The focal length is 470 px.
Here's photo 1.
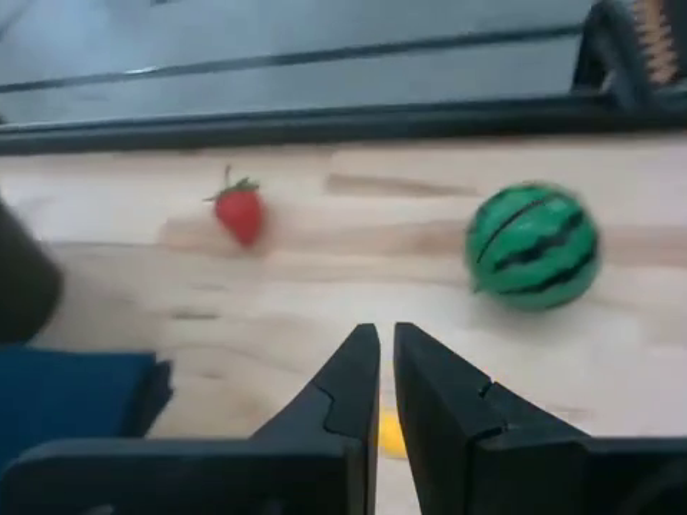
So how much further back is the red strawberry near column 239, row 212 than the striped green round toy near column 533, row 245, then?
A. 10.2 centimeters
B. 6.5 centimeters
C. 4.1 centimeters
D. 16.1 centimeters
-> A. 10.2 centimeters
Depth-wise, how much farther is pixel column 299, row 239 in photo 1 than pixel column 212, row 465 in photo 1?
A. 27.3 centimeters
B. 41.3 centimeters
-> A. 27.3 centimeters
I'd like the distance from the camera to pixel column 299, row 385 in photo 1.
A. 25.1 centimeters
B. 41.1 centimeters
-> A. 25.1 centimeters
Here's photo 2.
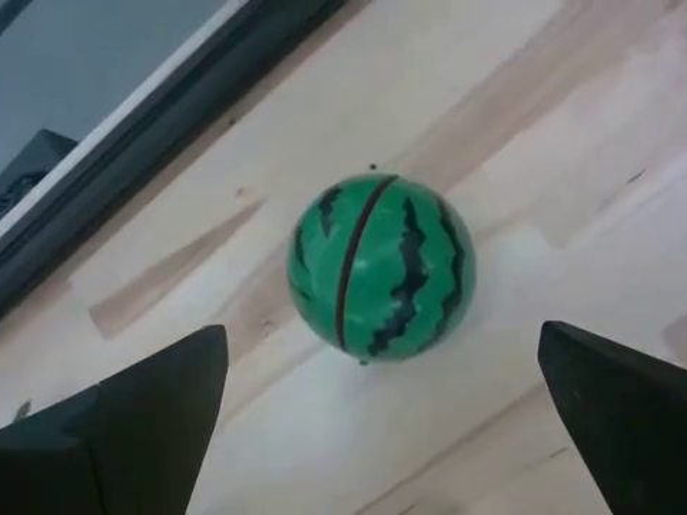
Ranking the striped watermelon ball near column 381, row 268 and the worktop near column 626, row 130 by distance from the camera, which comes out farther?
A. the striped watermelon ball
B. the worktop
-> B. the worktop
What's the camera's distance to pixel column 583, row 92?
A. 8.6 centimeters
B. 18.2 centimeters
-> B. 18.2 centimeters
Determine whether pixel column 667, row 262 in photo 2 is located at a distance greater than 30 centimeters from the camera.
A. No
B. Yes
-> A. No
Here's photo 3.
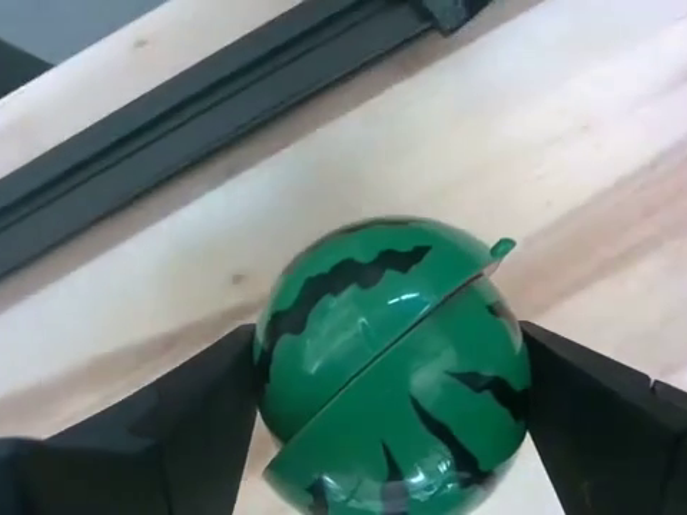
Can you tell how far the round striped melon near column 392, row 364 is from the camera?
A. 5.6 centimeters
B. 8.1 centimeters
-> B. 8.1 centimeters
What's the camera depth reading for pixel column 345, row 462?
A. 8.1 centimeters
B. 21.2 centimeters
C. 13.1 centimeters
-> A. 8.1 centimeters
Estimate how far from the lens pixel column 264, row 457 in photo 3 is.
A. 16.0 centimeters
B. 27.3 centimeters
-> A. 16.0 centimeters
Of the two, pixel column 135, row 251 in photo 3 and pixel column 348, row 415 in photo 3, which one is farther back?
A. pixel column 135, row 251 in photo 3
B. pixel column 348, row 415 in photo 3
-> A. pixel column 135, row 251 in photo 3
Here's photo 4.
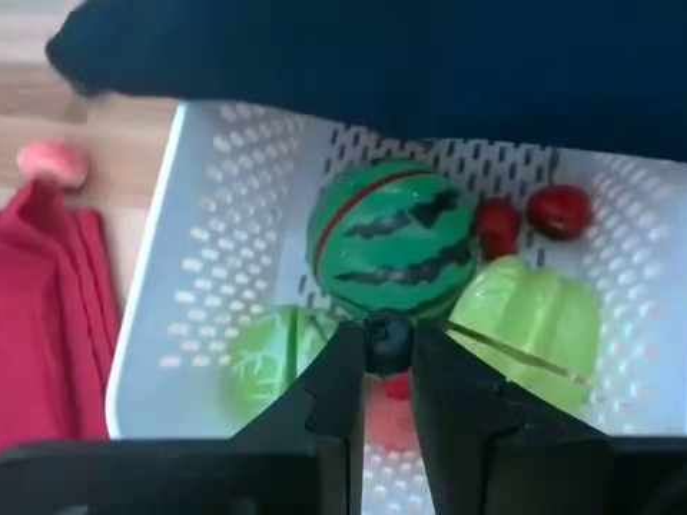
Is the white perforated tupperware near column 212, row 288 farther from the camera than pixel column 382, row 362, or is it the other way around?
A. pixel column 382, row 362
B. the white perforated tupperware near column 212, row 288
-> B. the white perforated tupperware near column 212, row 288
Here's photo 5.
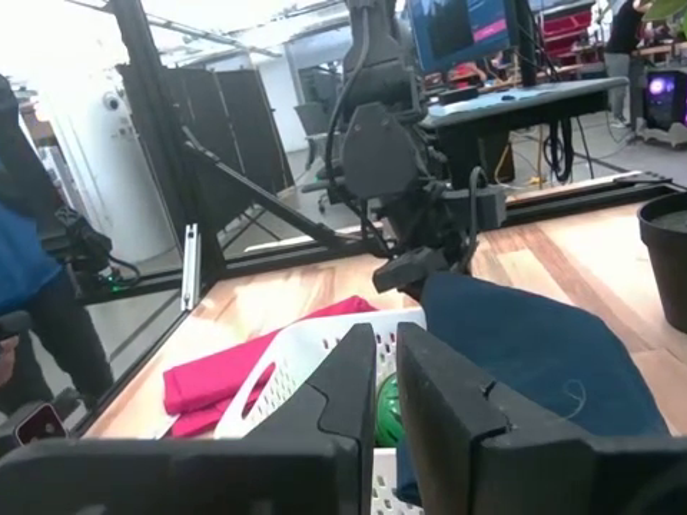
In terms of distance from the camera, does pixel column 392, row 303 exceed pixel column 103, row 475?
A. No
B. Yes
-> B. Yes
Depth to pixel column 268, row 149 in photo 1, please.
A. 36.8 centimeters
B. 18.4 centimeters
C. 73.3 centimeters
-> A. 36.8 centimeters
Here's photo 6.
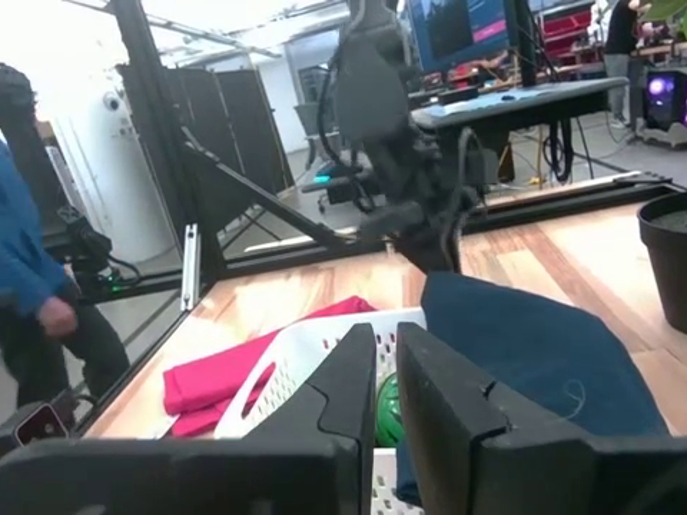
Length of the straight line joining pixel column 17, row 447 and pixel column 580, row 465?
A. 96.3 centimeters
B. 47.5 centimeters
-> B. 47.5 centimeters
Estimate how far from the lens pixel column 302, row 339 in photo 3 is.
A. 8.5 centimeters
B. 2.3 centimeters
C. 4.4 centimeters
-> A. 8.5 centimeters
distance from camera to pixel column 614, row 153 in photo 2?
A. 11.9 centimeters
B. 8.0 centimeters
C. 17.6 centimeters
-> C. 17.6 centimeters
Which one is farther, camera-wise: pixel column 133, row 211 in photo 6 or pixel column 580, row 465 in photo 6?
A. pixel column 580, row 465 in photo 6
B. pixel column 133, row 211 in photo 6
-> B. pixel column 133, row 211 in photo 6
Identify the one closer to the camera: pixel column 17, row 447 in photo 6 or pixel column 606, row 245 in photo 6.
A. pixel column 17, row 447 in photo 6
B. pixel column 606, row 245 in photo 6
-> A. pixel column 17, row 447 in photo 6
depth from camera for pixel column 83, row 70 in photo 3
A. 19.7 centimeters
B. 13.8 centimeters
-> B. 13.8 centimeters
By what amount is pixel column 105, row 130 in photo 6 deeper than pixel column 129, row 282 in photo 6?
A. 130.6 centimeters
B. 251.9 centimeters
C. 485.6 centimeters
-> B. 251.9 centimeters
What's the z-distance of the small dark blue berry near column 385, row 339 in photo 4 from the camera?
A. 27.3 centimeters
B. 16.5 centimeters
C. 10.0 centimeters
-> C. 10.0 centimeters
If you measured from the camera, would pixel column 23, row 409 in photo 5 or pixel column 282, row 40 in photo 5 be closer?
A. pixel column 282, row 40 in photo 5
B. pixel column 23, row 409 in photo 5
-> B. pixel column 23, row 409 in photo 5
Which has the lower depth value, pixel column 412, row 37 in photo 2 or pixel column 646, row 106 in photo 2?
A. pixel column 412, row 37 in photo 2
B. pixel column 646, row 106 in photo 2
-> B. pixel column 646, row 106 in photo 2
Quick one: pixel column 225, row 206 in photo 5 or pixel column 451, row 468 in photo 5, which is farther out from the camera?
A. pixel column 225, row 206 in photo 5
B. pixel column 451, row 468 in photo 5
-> A. pixel column 225, row 206 in photo 5
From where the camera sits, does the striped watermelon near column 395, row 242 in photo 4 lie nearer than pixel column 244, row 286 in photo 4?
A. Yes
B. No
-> A. Yes
